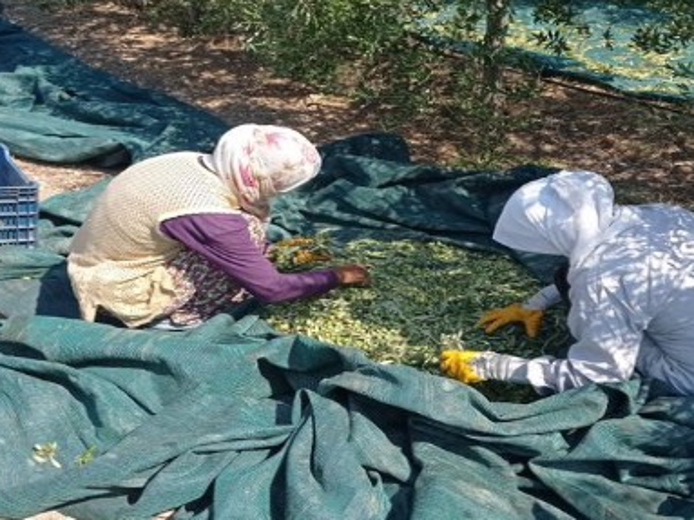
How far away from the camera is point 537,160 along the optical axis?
6326mm

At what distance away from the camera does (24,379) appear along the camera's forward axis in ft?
12.9

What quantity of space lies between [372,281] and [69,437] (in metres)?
1.53

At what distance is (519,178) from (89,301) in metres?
2.31

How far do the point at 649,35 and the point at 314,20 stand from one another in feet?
6.12

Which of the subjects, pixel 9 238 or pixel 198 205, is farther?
pixel 9 238

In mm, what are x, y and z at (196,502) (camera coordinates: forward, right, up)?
(3422, -498, -808)

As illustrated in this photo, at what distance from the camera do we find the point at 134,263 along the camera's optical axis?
164 inches

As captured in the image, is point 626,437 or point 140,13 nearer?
point 626,437

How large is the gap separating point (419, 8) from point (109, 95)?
2633 millimetres

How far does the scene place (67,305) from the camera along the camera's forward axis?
463 cm

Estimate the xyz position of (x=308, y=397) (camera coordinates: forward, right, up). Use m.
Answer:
(3.58, -0.13, -0.48)

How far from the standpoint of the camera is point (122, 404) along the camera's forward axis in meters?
3.77

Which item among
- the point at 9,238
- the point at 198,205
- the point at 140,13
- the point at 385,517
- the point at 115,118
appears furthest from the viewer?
the point at 140,13

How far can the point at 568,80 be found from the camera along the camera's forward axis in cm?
733

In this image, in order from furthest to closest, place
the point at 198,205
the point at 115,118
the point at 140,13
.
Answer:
1. the point at 140,13
2. the point at 115,118
3. the point at 198,205

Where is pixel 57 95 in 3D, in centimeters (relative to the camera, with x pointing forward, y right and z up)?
(716, -198, 113)

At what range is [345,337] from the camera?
4.22 metres

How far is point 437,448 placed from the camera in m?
3.37

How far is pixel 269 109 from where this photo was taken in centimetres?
733

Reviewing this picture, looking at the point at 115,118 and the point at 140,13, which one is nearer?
the point at 115,118

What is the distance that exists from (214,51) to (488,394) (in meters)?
5.62

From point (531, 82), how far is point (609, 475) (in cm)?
386
